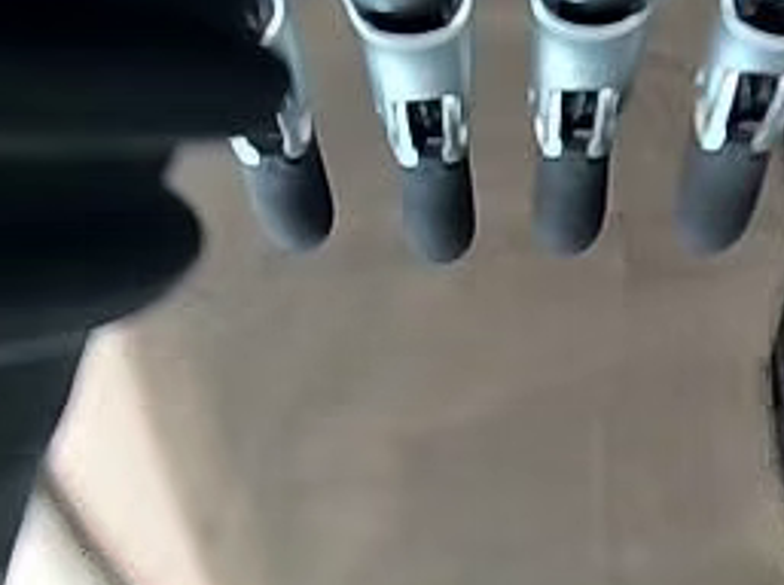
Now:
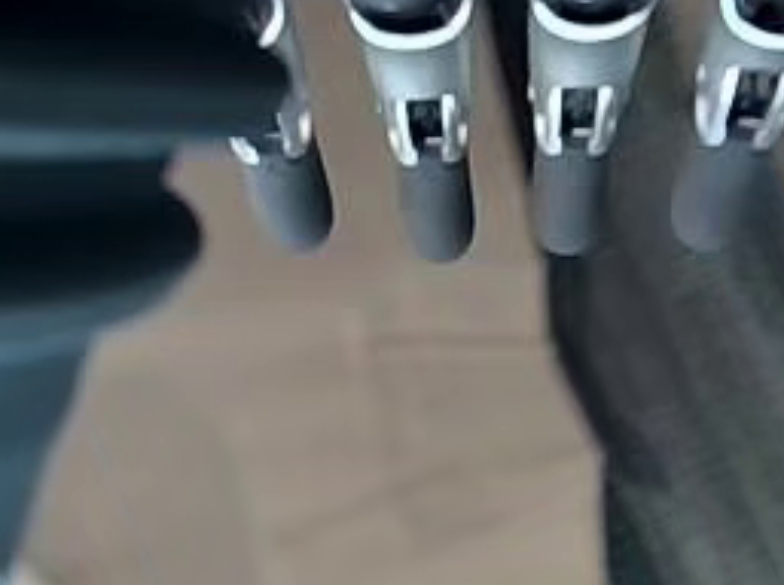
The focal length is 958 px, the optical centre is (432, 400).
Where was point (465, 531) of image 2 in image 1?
[665, 284]
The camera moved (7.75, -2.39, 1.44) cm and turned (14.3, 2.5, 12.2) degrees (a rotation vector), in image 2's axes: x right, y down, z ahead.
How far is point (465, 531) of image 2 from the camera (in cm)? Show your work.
Same point in image 1: (665, 284)
Lens distortion: small
Without the rotation = (665, 284) rotated by (-14.3, -2.5, -12.2) degrees = (616, 481)
Disparity in x = 616 - 465 = 151 px
Pixels from centre = 616 - 432 = 184 px
Depth = (focal length · move right - pixels from centre · move ahead) / disparity = (958 · 7.75 - 184 · 1.44) / 151 = (7424.5 - 264.96) / 151 = 7159.54 / 151 = 47.4 cm
